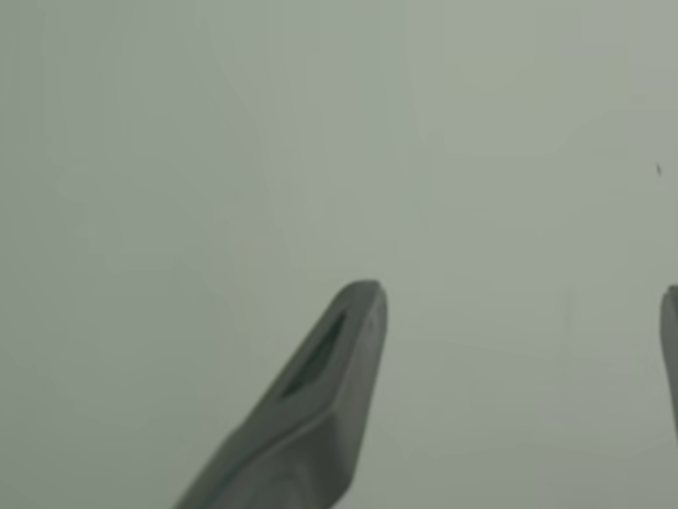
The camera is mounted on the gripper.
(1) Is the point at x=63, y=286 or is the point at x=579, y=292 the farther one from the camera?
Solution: The point at x=63, y=286.
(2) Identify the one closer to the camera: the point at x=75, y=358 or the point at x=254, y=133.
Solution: The point at x=254, y=133.
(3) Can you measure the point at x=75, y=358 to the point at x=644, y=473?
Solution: 53.0 centimeters.
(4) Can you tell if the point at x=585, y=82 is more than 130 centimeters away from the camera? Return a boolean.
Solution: False
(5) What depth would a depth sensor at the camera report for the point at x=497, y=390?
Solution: 60.3 centimeters.
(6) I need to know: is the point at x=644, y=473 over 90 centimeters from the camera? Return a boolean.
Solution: False
